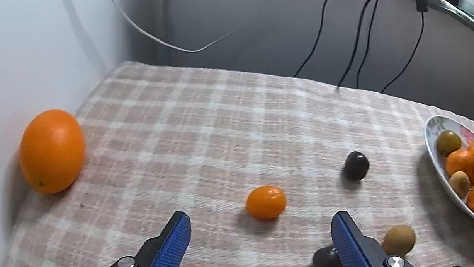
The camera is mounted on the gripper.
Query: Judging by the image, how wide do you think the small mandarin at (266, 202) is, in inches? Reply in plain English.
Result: Edge to edge, the small mandarin at (266, 202) spans 1.2 inches.
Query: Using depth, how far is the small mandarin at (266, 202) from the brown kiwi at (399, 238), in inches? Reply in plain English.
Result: The segment joining the small mandarin at (266, 202) and the brown kiwi at (399, 238) has a length of 4.2 inches.
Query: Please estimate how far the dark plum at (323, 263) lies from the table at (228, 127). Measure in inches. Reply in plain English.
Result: Measured in 3D, the distance from the dark plum at (323, 263) to the table at (228, 127) is 5.9 inches.
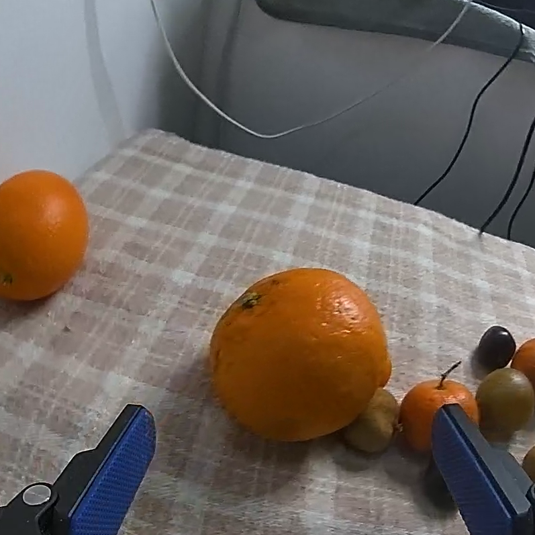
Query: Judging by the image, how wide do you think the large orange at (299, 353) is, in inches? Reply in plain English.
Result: Edge to edge, the large orange at (299, 353) spans 2.7 inches.
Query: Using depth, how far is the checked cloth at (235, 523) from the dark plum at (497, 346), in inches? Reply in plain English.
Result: The segment joining the checked cloth at (235, 523) and the dark plum at (497, 346) has a length of 6.7 inches.
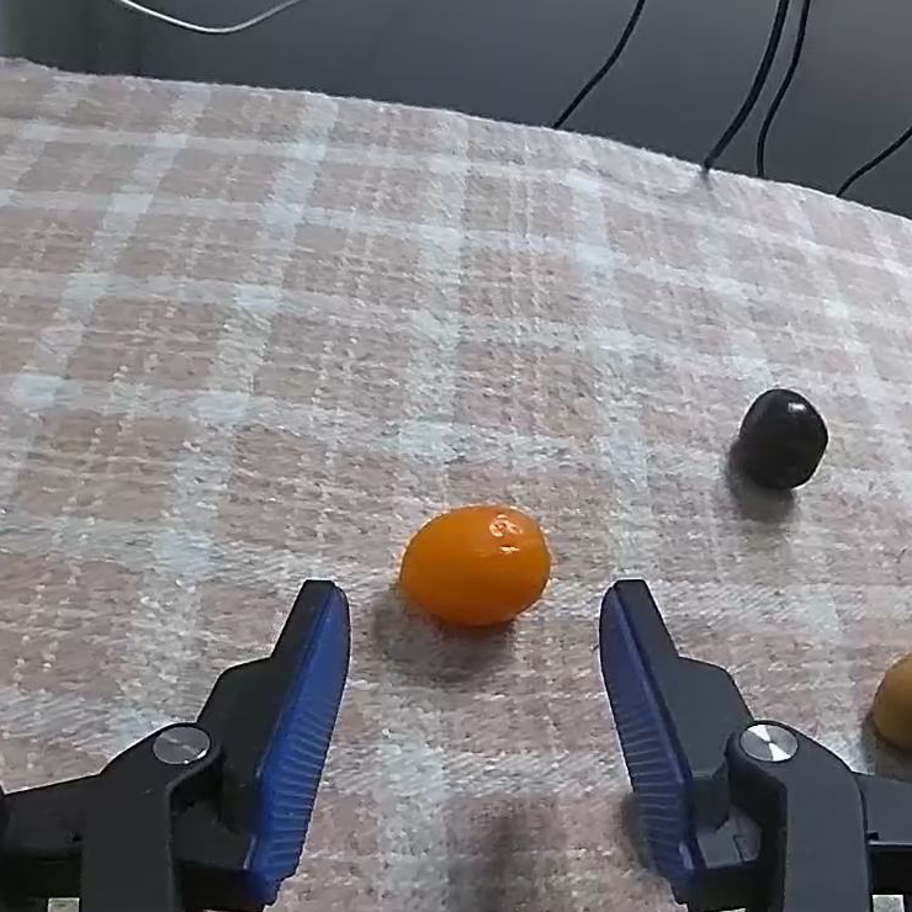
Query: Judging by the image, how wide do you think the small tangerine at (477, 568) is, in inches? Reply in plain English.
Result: Edge to edge, the small tangerine at (477, 568) spans 1.2 inches.
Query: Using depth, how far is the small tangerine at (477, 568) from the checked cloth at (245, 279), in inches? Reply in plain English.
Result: The segment joining the small tangerine at (477, 568) and the checked cloth at (245, 279) has a length of 4.2 inches.
